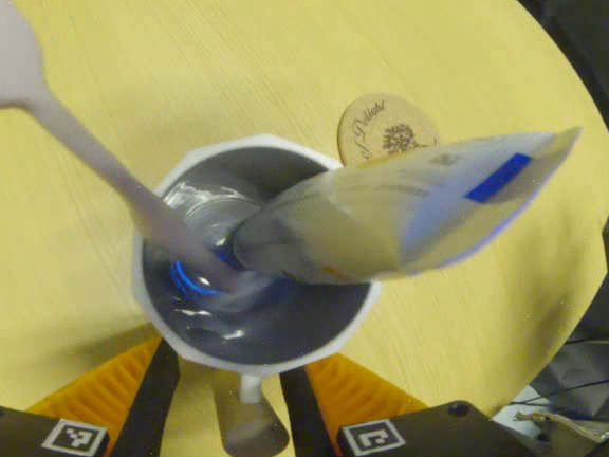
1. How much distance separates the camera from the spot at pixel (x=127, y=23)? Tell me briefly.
That's 18.2 cm.
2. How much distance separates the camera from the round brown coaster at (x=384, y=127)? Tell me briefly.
That's 24.0 cm.
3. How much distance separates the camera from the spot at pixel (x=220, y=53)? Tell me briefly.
That's 20.6 cm.
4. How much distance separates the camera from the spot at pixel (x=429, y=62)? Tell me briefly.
That's 27.0 cm.
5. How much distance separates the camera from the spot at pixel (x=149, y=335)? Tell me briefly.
That's 18.3 cm.
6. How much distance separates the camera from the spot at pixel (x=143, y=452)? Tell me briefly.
That's 6.6 cm.
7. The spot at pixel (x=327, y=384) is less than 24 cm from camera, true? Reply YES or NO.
YES
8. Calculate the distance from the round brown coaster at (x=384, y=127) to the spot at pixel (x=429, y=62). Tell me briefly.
I get 11.2 cm.
